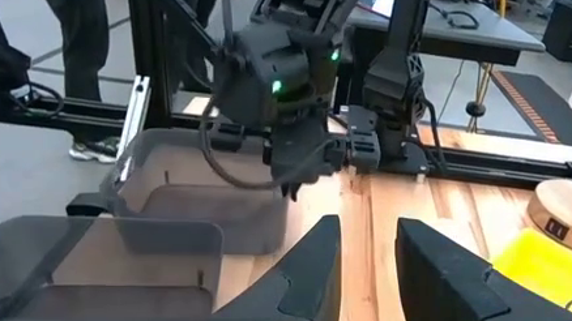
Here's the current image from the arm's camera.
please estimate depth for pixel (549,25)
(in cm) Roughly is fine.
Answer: around 411cm
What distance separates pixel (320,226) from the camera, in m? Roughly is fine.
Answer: around 0.10m
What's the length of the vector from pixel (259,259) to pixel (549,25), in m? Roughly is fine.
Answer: around 4.83m
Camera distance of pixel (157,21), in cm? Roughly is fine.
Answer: around 60cm
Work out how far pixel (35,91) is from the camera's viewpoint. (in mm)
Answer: around 725mm
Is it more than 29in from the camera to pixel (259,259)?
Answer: no
